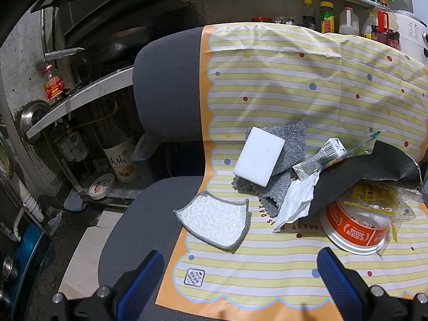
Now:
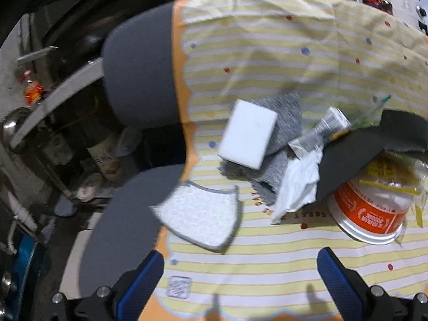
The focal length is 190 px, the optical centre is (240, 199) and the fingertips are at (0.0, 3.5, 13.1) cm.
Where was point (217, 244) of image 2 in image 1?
[228, 245]
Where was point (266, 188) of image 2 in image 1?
[271, 203]
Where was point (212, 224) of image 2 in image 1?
[225, 229]
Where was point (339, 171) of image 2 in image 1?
[329, 193]
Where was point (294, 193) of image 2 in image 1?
[293, 209]
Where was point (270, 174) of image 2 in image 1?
[274, 192]
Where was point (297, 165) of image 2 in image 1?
[298, 185]
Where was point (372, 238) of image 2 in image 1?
[355, 249]
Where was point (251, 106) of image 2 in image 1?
[263, 133]
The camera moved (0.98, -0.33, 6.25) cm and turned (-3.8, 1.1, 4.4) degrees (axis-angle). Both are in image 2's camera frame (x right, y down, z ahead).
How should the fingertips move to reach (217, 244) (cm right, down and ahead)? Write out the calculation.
Match in image 1: (228, 245)
Lens distortion: small
Corrected for the turn = (228, 245) rotated by (3.8, -1.1, -4.4) degrees = (228, 233)
Parallax in x = 228 − 217 = 11 px
Pixels from centre = 228 − 240 = -12 px
Depth = (focal length × move right − pixels from centre × move ahead) ÷ parallax = (190 × 0.98 − (-12) × 6.25) ÷ 11 = (186.2 − (-75)) ÷ 11 = 261.2 ÷ 11 = 23.7 cm
Right of the camera ≈ -2.9 cm
Down from the camera ≈ 5.8 cm
Offset = (right, down, depth) − fingertips = (-2.9, 5.8, 23.7) − (0.0, 3.5, 13.1) = (-2.9, 2.3, 10.6) cm
Between the fingers? no
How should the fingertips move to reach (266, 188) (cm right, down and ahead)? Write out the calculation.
Match in image 1: (271, 203)
Lens distortion: small
Corrected for the turn = (271, 203) rotated by (3.8, -1.1, -4.4) degrees = (267, 188)
Parallax in x = 267 − 266 = 1 px, too small to triangulate
Depth ≈ 29.8 cm
Right of the camera = (x − centre x) × depth ÷ focal length = (266 − 240) × 29.8 ÷ 190 = 4.1 cm
Down from the camera = (y − centre y) × depth ÷ focal length = (188 − 199) × 29.8 ÷ 190 = -1.7 cm
Offset = (right, down, depth) − fingertips = (4.1, -1.7, 29.8) − (0.0, 3.5, 13.1) = (4.1, -5.2, 16.7) cm
Between the fingers? no
